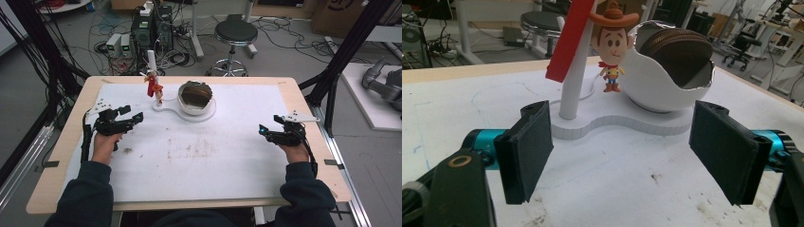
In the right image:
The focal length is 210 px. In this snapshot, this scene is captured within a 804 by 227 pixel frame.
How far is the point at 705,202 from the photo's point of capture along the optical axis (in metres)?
0.208

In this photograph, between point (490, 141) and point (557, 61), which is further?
point (557, 61)

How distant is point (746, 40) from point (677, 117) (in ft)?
13.137

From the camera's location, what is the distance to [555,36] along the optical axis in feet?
3.261

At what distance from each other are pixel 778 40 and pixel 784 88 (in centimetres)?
108.4

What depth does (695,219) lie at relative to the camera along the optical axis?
0.623ft

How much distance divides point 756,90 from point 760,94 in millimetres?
20

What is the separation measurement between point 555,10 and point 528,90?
2.132m

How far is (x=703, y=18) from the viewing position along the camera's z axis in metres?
3.465

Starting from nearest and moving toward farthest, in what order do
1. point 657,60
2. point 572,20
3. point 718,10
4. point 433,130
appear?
1. point 572,20
2. point 433,130
3. point 657,60
4. point 718,10

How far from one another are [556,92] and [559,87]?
0.017 m

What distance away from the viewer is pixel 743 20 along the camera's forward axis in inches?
145.31

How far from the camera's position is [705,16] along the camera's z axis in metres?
3.474

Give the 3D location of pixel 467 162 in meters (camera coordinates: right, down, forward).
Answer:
(-0.041, 0.015, 0.063)

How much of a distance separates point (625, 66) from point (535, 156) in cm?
20.3

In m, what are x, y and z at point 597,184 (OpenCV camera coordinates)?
(-0.005, 0.066, 0.196)

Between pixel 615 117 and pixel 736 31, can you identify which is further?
pixel 736 31

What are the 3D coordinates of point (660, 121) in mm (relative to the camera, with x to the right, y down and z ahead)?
(78, 11, 284)

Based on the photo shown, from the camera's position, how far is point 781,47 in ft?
11.392

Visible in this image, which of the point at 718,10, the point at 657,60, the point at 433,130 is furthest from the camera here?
the point at 718,10

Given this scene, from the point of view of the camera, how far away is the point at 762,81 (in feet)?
9.797

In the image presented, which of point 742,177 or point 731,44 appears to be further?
point 731,44

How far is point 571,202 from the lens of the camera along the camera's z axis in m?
0.175
